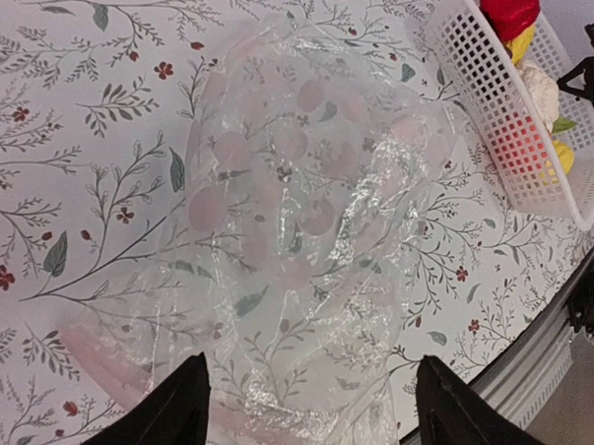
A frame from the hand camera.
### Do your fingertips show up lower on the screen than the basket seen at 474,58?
yes

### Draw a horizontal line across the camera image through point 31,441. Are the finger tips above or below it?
above

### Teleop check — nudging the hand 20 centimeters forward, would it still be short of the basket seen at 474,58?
yes

